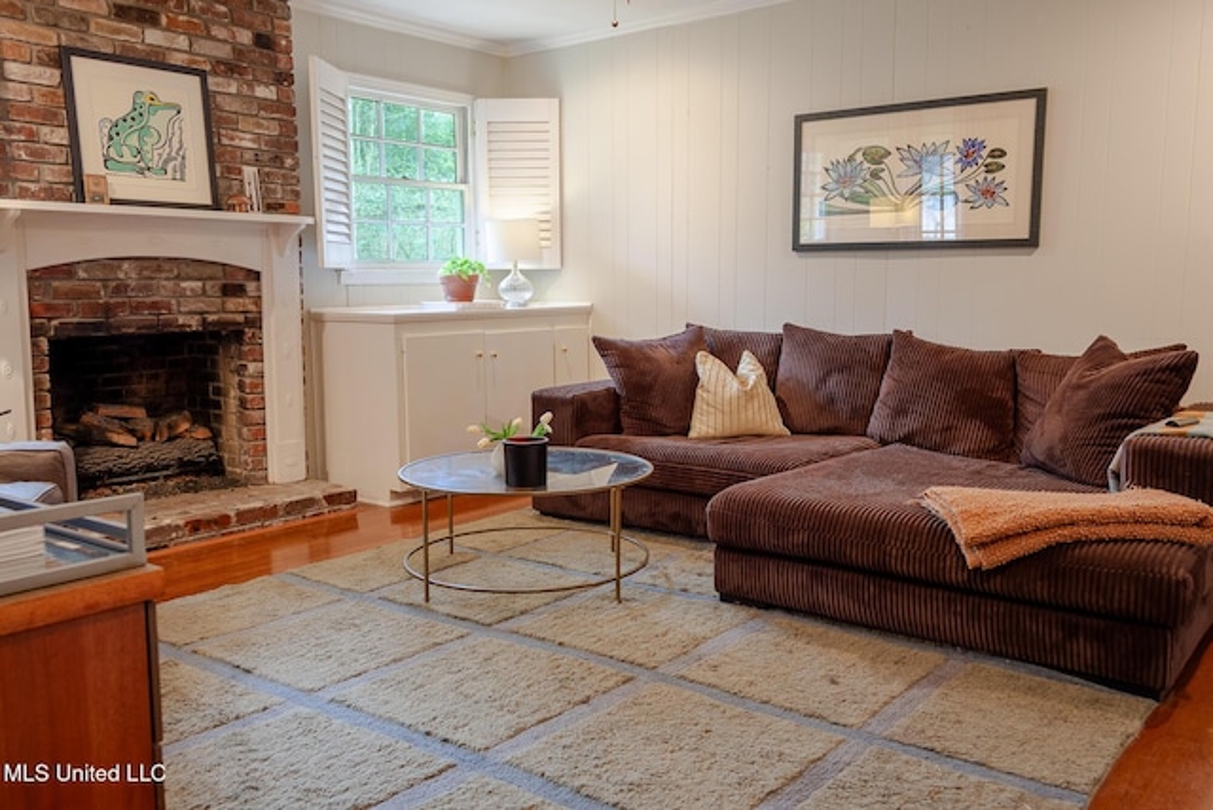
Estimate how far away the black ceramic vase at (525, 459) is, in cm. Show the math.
Edges: (525, 436), (525, 489)
Real size ~ 16.2 cm
Size in the image = 489 - 436 = 53 px
Focal length ~ 1040 px
Distance = focal length * real size / size in the image = 1040 * 16.2 / 53 = 317.9 cm
